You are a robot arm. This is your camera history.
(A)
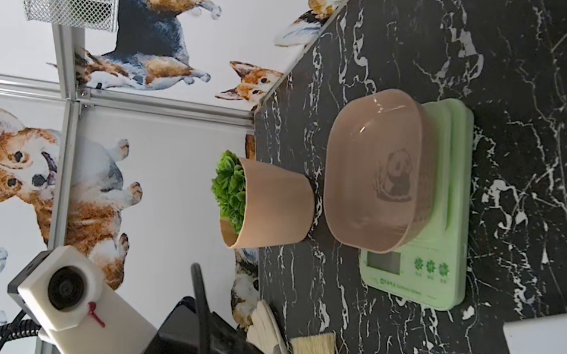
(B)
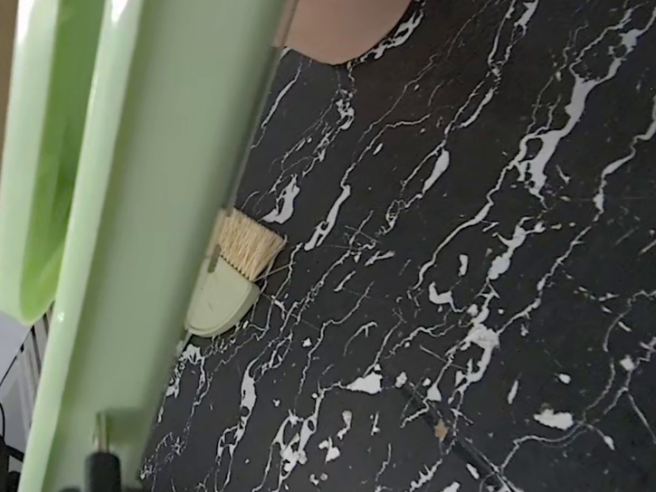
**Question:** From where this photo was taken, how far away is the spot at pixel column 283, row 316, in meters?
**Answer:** around 0.460 m

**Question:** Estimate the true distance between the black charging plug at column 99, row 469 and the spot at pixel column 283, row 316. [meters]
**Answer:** around 0.373 m

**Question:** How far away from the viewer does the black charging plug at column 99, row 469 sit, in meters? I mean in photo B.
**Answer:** around 0.087 m

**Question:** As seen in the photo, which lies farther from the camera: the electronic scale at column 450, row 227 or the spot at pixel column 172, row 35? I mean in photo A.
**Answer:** the spot at pixel column 172, row 35

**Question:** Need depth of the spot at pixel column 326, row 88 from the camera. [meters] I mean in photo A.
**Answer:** around 0.648 m

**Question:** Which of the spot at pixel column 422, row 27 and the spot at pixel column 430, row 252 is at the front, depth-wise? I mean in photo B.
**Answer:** the spot at pixel column 430, row 252

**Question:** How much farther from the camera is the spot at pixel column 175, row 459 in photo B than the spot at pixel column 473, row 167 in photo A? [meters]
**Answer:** 0.080 m

